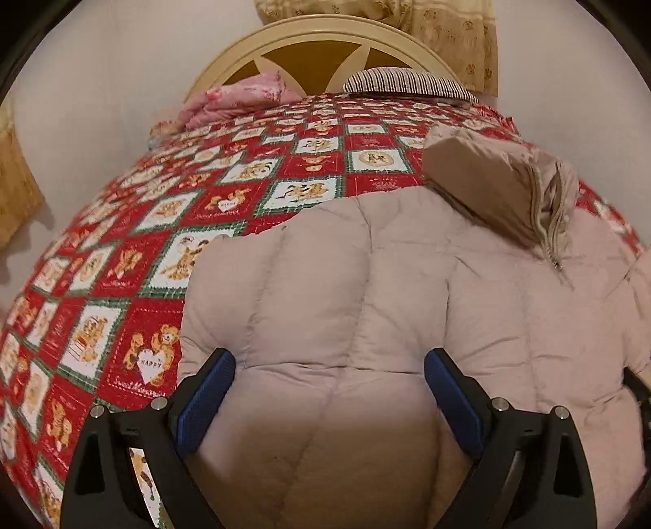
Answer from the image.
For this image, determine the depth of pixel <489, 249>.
Depth: 6.2 inches.

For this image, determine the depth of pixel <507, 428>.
Depth: 2.0 inches.

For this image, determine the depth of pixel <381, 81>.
Depth: 32.8 inches.

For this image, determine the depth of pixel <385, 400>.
Depth: 3.6 inches.

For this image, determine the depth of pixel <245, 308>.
Depth: 4.5 inches.

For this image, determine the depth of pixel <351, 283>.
Depth: 5.0 inches.

